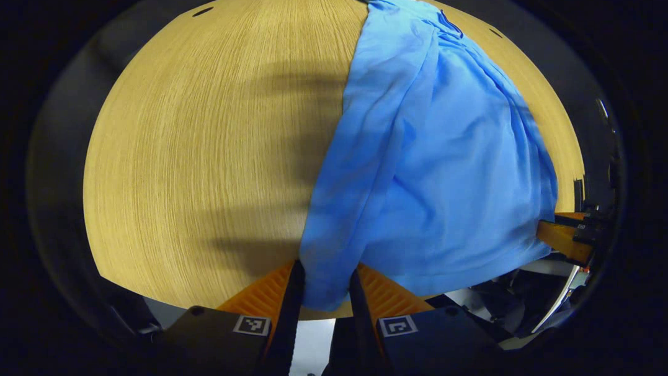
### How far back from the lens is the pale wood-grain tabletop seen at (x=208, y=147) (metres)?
0.130 metres.

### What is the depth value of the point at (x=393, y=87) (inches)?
6.0 inches.

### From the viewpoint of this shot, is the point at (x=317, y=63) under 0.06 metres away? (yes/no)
No.

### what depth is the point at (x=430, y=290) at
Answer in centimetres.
13.2 centimetres.

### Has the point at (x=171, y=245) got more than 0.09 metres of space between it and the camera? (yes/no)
Yes.

